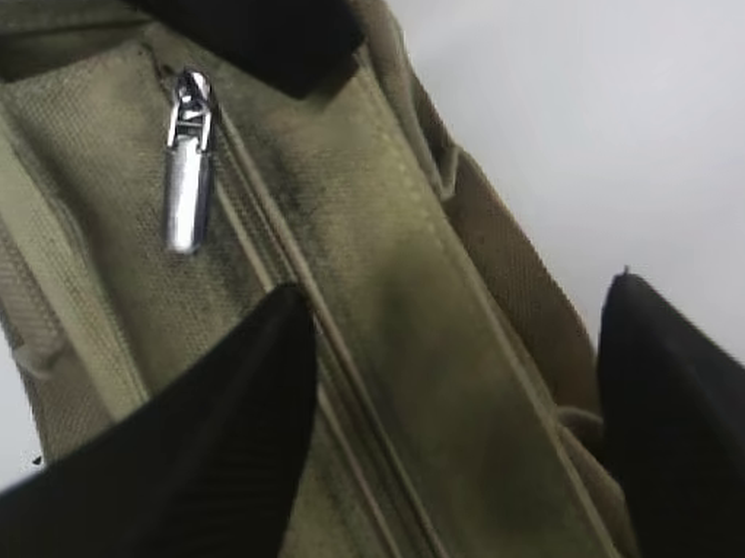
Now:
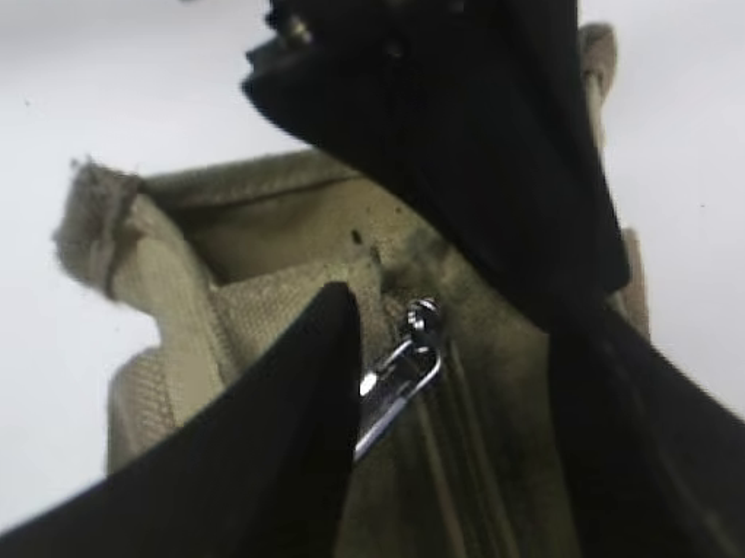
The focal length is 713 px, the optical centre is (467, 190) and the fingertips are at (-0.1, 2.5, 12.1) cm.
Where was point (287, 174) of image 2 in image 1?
[83, 10]
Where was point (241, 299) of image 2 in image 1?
[26, 92]
